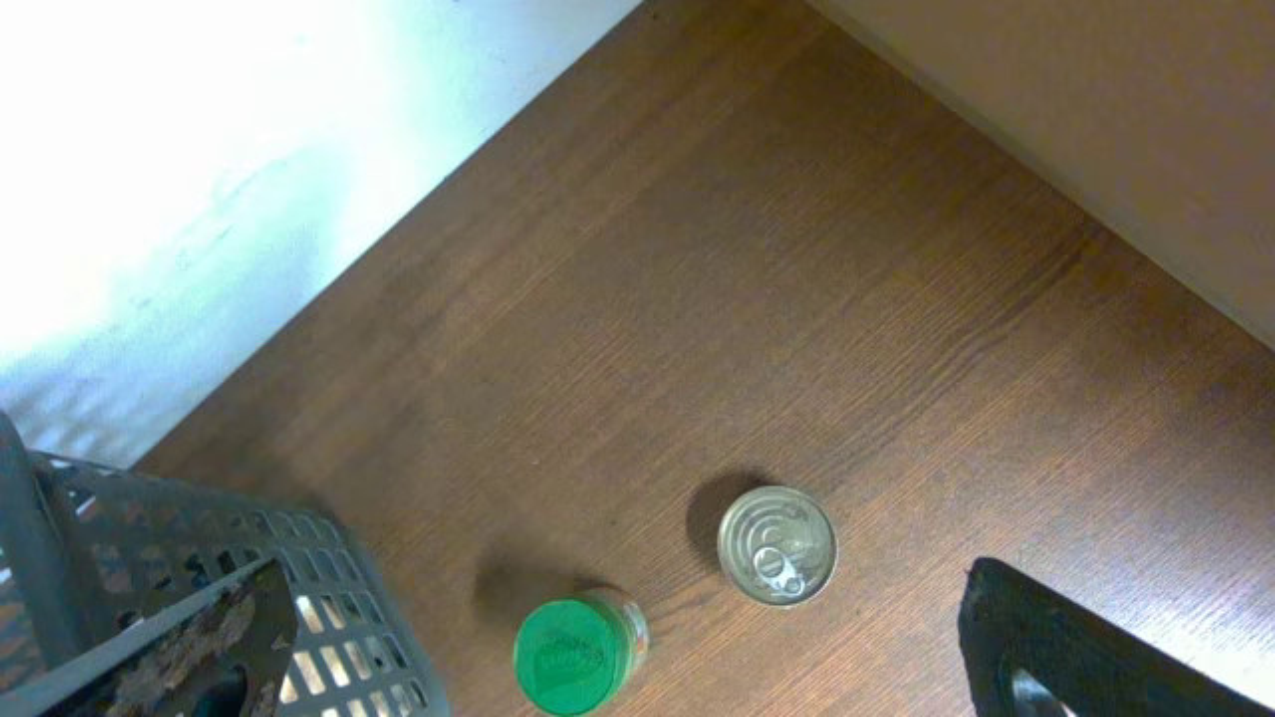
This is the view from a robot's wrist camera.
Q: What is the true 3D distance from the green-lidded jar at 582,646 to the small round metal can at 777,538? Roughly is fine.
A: 14 centimetres
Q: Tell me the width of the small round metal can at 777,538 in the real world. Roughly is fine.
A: Around 7 centimetres across.
